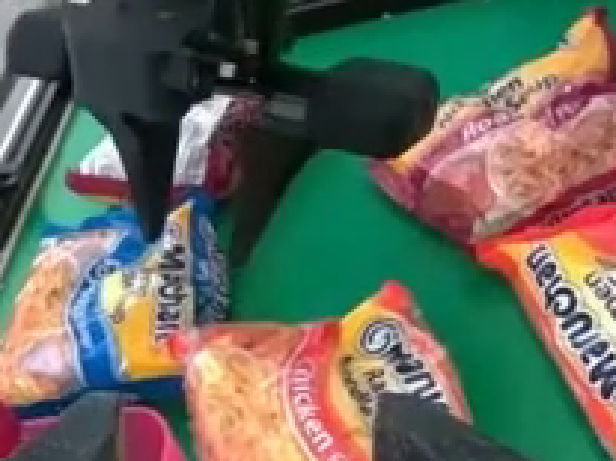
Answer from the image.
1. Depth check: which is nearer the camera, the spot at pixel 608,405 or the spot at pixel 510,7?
the spot at pixel 608,405
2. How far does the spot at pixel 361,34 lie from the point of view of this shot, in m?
~0.646 m
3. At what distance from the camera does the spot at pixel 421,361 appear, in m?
~0.376 m
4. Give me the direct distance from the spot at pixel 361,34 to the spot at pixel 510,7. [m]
~0.093 m
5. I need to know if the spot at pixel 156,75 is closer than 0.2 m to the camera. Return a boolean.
false
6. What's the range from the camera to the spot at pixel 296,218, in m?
~0.523 m
